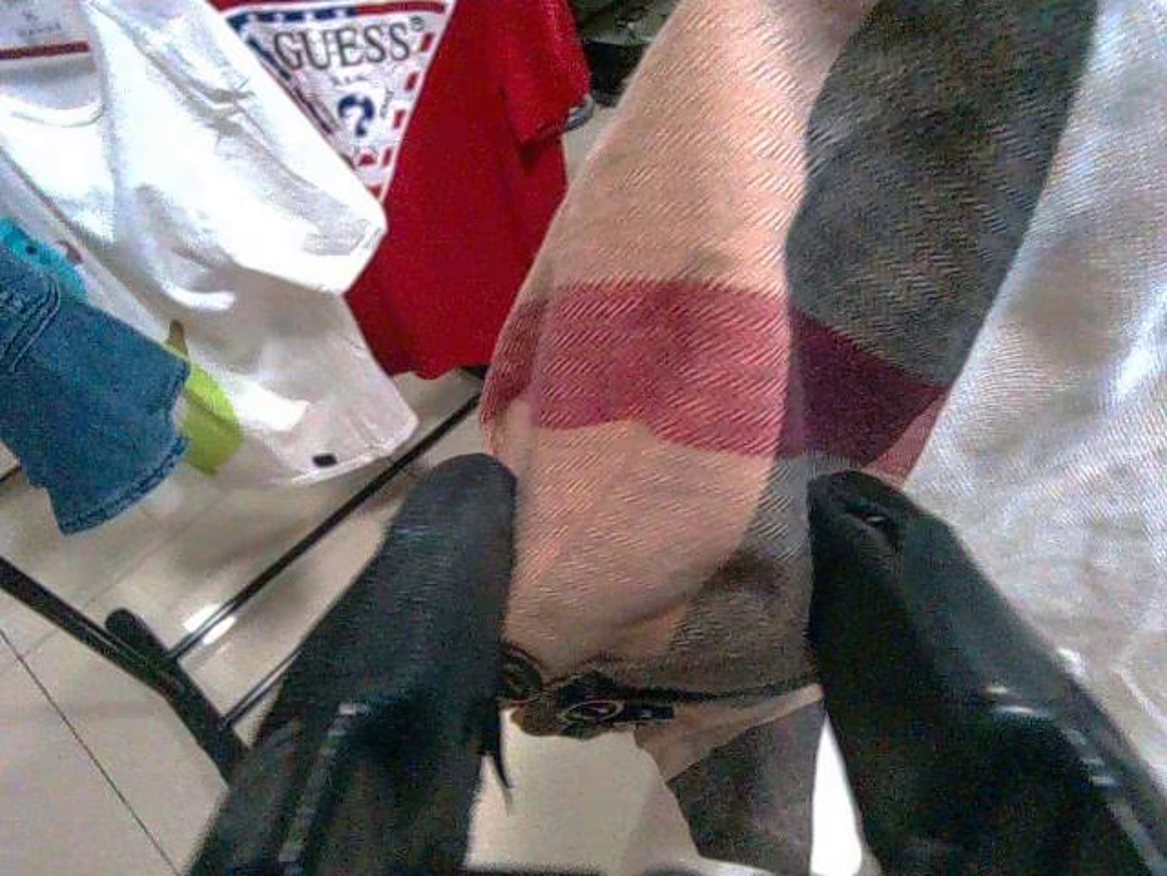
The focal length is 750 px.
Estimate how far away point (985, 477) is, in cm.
12.0
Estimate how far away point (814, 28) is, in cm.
8.2
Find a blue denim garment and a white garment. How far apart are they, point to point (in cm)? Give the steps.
Blue denim garment: pixel (92, 387), depth: about 50.6 cm
White garment: pixel (208, 214), depth: about 59.1 cm
Offset across the image: about 14.8 cm
Depth offset = 59.1 - 50.6 = 8.5 cm
Distance = sqrt(offset across the image^2 + depth offset^2) = sqrt(14.8^2 + 8.5^2) = 17.1 cm
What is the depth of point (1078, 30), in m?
0.078
